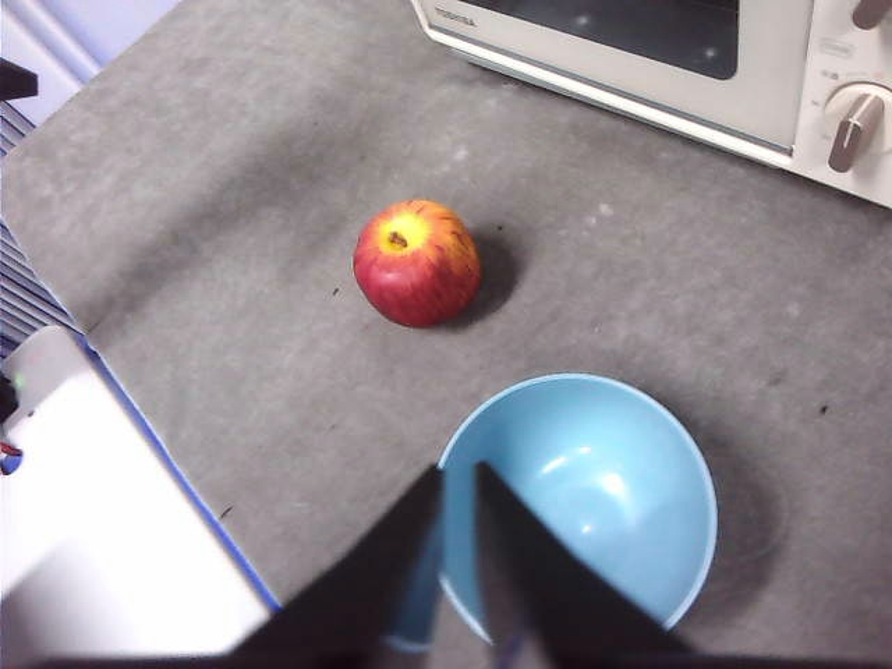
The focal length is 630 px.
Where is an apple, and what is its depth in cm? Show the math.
Position in the image: (418, 262)
Edges: (381, 210), (453, 318)
Size in the image = sqrt((453 - 381)**2 + (318 - 210)**2) = 130 px
Real size ~ 7.7 cm
Depth = focal length * real size / size in the image = 630 * 7.7 / 130 = 37.3 cm
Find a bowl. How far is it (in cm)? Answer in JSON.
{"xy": [600, 488], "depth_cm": 31.7}
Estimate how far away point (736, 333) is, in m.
0.333
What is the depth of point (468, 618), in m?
0.254
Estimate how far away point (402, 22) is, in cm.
57.1
